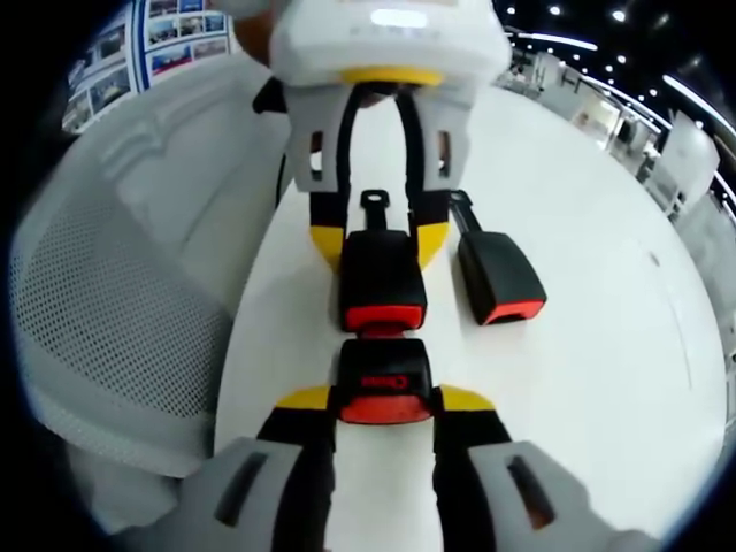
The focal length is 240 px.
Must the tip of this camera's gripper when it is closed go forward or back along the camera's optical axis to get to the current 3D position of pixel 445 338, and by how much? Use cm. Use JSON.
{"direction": "forward", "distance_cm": 2.7}

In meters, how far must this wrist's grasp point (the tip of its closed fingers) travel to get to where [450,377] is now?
0.044

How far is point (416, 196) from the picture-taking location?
129mm

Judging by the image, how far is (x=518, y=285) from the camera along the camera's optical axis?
5.47 inches

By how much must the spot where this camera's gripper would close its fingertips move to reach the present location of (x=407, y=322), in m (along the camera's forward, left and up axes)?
(0.015, -0.015, 0.038)

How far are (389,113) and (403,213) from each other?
13.52 inches

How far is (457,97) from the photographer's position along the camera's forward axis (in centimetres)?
8.7

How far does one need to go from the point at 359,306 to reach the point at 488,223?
0.542 ft

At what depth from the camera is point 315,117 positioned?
9.3 centimetres

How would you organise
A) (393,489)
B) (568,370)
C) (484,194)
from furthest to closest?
(484,194)
(568,370)
(393,489)

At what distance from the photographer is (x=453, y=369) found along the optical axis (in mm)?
141

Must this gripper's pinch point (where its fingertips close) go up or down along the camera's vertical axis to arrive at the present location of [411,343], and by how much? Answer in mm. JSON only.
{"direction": "up", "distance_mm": 29}

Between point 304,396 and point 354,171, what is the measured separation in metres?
0.250

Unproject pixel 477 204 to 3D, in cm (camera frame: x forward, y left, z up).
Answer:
(23.5, -11.0, 8.4)

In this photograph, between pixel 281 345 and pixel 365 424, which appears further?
pixel 281 345

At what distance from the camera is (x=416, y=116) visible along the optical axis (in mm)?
99

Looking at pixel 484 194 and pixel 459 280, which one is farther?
pixel 484 194

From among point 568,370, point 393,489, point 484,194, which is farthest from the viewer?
point 484,194

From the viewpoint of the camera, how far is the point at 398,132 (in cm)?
34.5

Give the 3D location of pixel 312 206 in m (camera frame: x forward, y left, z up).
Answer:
(0.130, 0.036, 0.043)

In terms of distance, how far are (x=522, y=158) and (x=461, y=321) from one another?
14.03 inches

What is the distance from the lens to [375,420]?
0.108 metres

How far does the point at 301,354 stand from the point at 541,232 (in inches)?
10.12

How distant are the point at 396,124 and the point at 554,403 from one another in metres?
0.453

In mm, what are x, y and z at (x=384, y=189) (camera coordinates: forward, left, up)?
(244, -10, 99)

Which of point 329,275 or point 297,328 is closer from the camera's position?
point 297,328

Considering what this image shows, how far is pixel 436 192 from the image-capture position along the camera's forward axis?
12.8 centimetres
